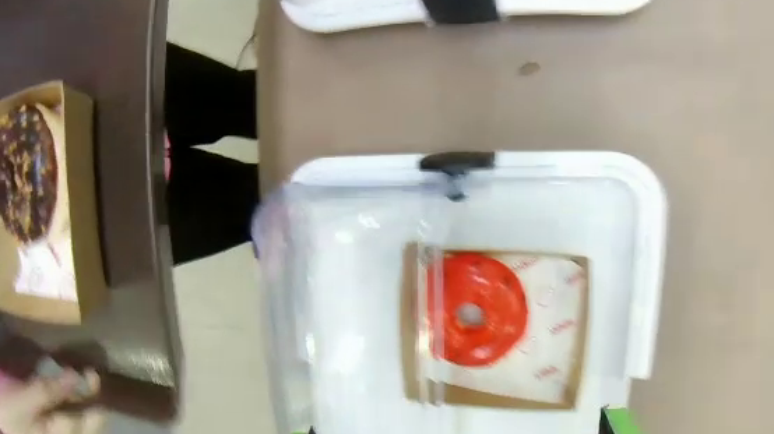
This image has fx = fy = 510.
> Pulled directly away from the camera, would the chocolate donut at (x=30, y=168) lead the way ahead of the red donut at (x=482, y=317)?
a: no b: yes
a
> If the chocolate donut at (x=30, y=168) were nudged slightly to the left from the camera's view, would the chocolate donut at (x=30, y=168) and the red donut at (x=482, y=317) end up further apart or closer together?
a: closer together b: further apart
b
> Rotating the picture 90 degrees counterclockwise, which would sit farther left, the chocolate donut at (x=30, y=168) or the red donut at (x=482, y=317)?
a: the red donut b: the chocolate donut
b
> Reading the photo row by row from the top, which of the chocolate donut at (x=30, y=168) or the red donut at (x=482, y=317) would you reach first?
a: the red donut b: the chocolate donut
b
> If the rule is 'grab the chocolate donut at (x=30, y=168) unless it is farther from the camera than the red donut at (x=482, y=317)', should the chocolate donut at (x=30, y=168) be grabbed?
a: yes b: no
a
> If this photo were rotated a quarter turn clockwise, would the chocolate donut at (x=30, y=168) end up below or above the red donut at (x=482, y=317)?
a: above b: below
a
